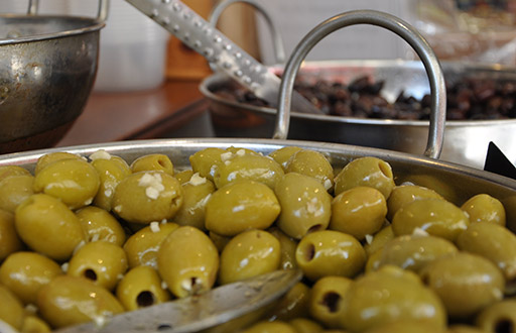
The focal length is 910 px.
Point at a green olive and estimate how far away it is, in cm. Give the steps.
Location: (76, 302)
Endpoints: (37, 300), (121, 305)
Size in pixels = √((121 − 37)² + (305 − 300)²) = 84 px
Actual size ≈ 2.8 cm
Depth = focal length × actual size ÷ size in pixels = 910 × 2.8 ÷ 84 = 30.3 cm
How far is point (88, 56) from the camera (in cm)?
47.6
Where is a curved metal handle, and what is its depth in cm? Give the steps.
Location: (394, 28)
Endpoints: (291, 57), (442, 83)
Size in pixels = √((442 − 291)² + (83 − 57)²) = 153 px
Actual size ≈ 6.9 cm
Depth = focal length × actual size ÷ size in pixels = 910 × 6.9 ÷ 153 = 41.0 cm
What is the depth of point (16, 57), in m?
0.42
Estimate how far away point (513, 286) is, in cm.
30.6
